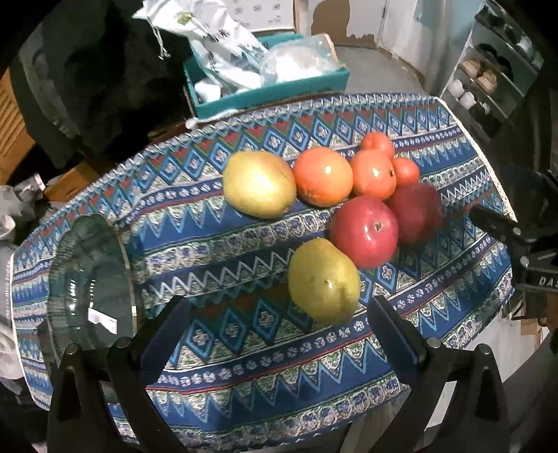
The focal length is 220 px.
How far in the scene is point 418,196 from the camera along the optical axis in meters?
0.19

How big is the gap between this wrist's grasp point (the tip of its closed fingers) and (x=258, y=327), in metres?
0.09

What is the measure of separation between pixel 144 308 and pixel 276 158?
8.47 inches

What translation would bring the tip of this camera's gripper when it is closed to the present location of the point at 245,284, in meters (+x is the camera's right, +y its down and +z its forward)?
(-0.032, 0.015, 0.079)

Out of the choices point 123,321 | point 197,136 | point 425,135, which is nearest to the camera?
point 123,321

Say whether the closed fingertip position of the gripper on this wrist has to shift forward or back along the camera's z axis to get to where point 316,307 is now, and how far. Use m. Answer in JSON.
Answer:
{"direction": "forward", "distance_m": 0.031}

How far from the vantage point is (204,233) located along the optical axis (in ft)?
0.74

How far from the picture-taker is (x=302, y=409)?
0.16 metres

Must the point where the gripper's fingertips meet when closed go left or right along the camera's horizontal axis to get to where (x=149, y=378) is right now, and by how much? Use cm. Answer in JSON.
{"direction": "left", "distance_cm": 5.0}

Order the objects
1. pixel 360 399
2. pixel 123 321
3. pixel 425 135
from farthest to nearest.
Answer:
1. pixel 425 135
2. pixel 123 321
3. pixel 360 399

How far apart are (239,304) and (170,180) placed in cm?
17.0

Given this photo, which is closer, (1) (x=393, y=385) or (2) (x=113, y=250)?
(1) (x=393, y=385)

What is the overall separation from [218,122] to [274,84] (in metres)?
0.17

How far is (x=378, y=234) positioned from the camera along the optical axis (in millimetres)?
177

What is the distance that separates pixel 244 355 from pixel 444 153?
16.66 inches

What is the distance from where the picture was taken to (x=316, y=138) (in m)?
0.27

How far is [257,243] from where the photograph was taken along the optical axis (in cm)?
22.8

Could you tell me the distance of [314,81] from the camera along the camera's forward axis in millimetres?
355

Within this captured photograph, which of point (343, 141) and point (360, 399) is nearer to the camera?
point (360, 399)

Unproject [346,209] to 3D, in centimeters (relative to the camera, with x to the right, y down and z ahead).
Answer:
(6.4, -2.4, 19.1)

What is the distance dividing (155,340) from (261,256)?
0.521 feet

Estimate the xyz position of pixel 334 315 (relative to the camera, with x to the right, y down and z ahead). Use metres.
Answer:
(0.047, 0.065, 0.161)

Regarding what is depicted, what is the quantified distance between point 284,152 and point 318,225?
109 mm

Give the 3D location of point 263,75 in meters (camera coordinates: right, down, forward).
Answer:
(-0.031, -0.346, 0.370)

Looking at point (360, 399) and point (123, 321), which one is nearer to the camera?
point (360, 399)

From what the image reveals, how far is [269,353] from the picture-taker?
185 millimetres

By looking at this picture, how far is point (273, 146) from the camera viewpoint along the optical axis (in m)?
0.27
